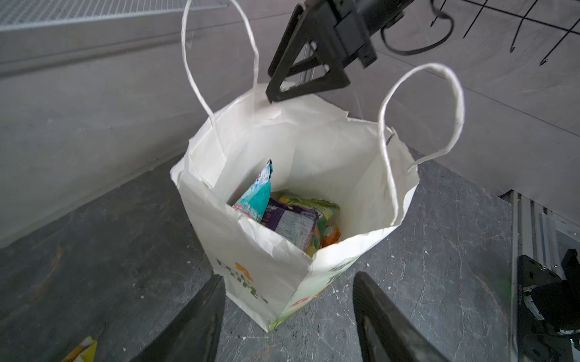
Prompt: Distance from the jaw tips to the teal packet near 250,205 along the approach axis?
A. 17.7cm
B. 29.7cm
Response: A.

Prompt: How far is the white paper bag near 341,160 from where the fingertips are?
A. 23.4cm
B. 16.6cm
Response: A.

Prompt: Can you tell how far the purple packet near 293,220 is from the camera?
A. 21.8cm
B. 33.0cm
Response: B.

Prompt: Would the tool's pointing direction hit within 4.2cm of the teal packet near 250,205?
A. Yes
B. No
Response: B.

